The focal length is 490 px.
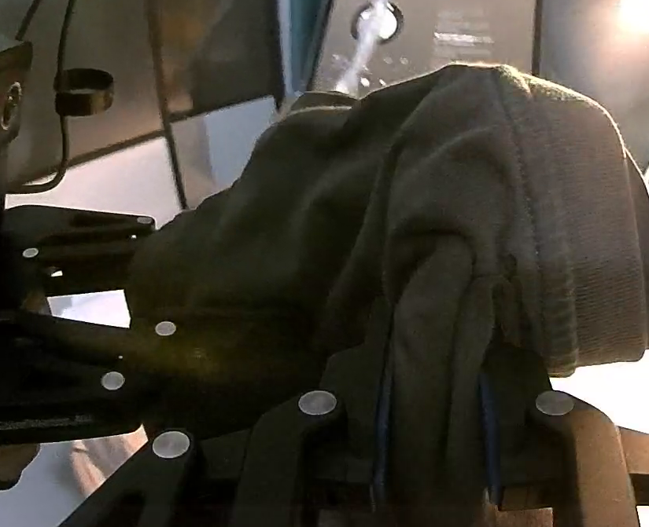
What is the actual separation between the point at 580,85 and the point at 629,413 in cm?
34.3

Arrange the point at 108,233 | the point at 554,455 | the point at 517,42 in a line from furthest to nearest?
the point at 517,42 → the point at 108,233 → the point at 554,455

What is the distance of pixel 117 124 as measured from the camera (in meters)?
0.494

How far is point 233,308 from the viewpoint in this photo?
169mm

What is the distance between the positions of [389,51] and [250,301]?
383mm

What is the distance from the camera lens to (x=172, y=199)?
57.5cm

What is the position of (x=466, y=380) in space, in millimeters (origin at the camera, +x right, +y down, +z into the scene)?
(26, 23, 89)

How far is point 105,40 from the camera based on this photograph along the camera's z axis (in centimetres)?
44.7

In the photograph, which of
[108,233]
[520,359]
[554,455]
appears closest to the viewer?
[554,455]

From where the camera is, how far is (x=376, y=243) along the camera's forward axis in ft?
0.406

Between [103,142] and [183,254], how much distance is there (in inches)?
15.21

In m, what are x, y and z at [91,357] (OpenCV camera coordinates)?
(-0.075, 0.032, 0.141)

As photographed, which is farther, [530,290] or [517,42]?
[517,42]

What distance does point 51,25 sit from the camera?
0.399 m

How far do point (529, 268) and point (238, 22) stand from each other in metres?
0.568

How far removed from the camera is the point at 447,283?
9.9 centimetres

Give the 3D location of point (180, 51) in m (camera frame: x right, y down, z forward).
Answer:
(-0.180, -0.239, 0.518)

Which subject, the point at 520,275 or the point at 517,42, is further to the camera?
the point at 517,42

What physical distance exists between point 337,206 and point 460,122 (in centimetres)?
4.9

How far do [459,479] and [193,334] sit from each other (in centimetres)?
10.6

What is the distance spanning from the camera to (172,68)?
520mm

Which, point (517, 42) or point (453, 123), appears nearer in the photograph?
point (453, 123)

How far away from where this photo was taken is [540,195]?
95 millimetres
